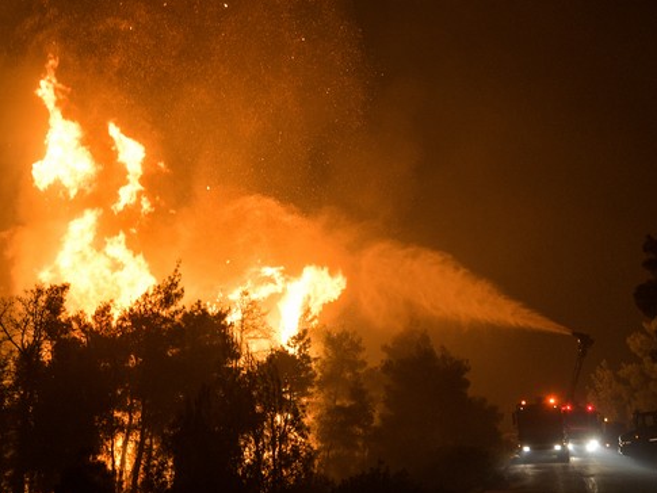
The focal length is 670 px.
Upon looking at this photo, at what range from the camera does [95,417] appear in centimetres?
3206

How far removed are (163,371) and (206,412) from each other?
767 inches

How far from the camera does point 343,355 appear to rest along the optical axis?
64.3 metres

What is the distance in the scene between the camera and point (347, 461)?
5821 centimetres

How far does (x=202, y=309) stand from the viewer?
40.2 m

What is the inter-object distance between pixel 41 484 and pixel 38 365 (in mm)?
5939

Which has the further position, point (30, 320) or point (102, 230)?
point (102, 230)

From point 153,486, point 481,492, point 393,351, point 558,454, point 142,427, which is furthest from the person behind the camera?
point 393,351

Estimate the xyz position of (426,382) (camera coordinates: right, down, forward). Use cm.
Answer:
(931, 1303, 6436)

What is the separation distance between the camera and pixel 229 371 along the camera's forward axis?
22971 mm

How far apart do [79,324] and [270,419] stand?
19.7 metres

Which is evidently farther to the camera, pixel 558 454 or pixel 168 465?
pixel 558 454

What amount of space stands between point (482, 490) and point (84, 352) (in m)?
20.6

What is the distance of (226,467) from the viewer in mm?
17032

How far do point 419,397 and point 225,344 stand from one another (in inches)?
1788

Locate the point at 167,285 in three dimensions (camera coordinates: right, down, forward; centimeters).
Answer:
(-934, 224, 3895)

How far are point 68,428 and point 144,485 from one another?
1583 centimetres

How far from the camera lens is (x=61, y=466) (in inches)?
1183

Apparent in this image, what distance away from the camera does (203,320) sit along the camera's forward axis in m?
39.5

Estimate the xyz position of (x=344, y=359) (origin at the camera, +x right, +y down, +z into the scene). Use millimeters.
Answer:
(1541, 10813, 64291)

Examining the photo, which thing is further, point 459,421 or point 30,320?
point 459,421

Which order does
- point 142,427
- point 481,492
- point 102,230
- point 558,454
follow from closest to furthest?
point 481,492 → point 142,427 → point 558,454 → point 102,230

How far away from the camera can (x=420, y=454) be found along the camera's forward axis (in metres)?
57.8
